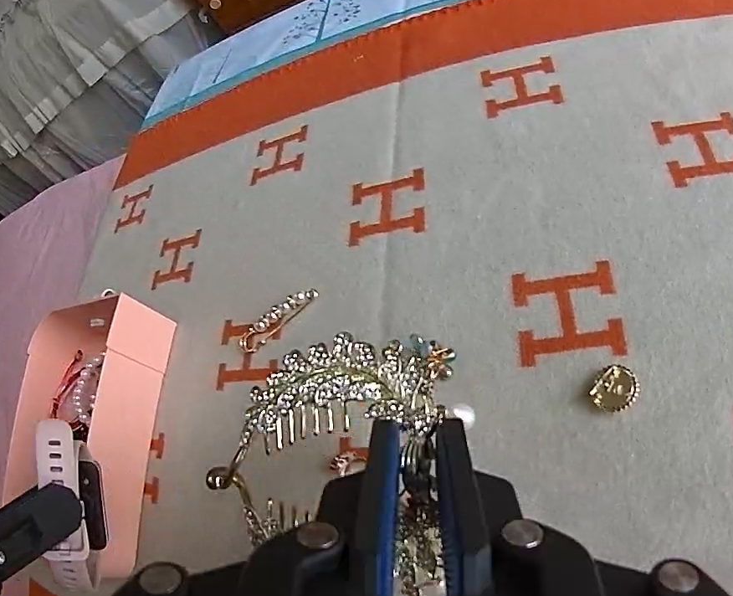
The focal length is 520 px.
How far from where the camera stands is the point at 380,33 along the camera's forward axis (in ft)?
1.214

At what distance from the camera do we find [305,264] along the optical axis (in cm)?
29.5

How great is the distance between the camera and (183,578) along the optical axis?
0.069 meters

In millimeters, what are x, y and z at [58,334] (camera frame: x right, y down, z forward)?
(-249, 28, 357)

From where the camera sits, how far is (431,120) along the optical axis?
0.298m

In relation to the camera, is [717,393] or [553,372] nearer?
[717,393]

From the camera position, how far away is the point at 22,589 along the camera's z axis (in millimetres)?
342

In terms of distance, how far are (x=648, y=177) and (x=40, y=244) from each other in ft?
3.336

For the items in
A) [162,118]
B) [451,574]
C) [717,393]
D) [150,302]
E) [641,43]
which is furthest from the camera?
[162,118]

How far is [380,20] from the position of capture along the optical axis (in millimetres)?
385

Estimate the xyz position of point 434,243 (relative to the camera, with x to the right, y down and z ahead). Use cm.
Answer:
(3.4, -2.8, 25.7)

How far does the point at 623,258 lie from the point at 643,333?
0.121ft

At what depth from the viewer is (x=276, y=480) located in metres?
0.242

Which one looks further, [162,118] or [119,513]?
[162,118]

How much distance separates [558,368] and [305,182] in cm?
20.4

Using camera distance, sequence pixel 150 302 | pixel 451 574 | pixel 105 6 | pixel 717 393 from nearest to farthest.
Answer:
pixel 451 574
pixel 717 393
pixel 150 302
pixel 105 6

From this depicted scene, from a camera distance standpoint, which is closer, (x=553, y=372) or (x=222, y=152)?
(x=553, y=372)

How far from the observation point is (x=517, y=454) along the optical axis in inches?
7.62

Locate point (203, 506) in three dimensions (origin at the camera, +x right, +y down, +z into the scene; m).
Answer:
(-0.093, 0.115, 0.259)

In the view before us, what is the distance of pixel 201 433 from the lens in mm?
280

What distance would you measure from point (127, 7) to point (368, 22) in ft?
3.435

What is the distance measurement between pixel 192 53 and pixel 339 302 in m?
1.282
